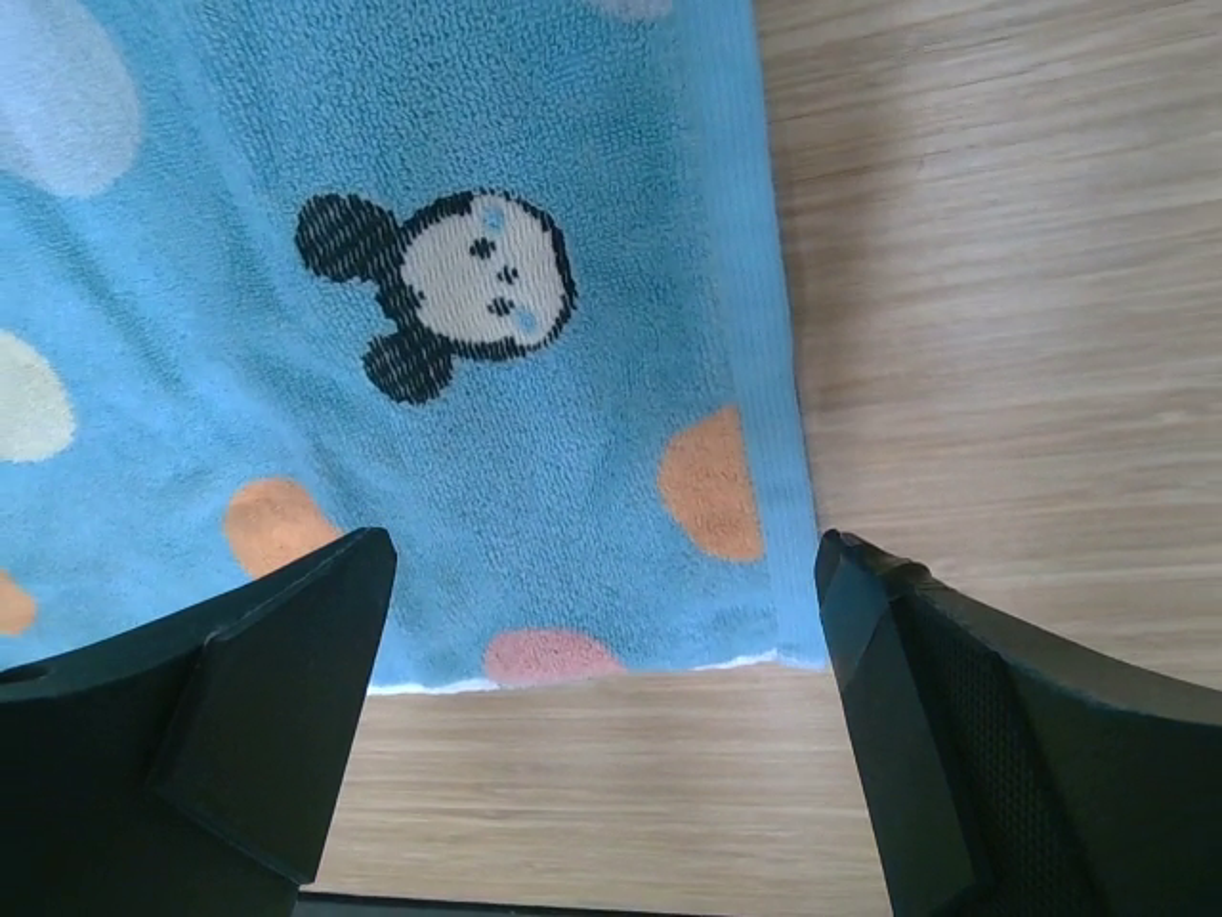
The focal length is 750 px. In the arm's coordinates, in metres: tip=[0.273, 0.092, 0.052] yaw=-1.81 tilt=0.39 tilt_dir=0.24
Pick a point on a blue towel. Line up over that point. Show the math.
Blue towel: pixel (422, 268)
Spot straight below the gripper: (632, 452)
Error right in the image ≈ -0.049 m
Error up in the image ≈ 0.043 m
Image right, in the arm's axes = (cos(yaw), sin(yaw)) = (cos(-1.81), sin(-1.81)) = (-0.237, -0.972)
Image up, in the arm's axes = (-sin(yaw), cos(yaw)) = (0.972, -0.237)
Move = error right · image right + error up · image up = -0.049 · (-0.237, -0.972) + 0.043 · (0.972, -0.237) = (0.053, 0.037) m
Goal = tip + move = (0.273, 0.092) + (0.053, 0.037) = (0.326, 0.129) m
Distance to move = √(0.053² + 0.037²) = 0.065 m
Lined up already (within 0.02 m)? 0.065 ≥ 0.02, so no
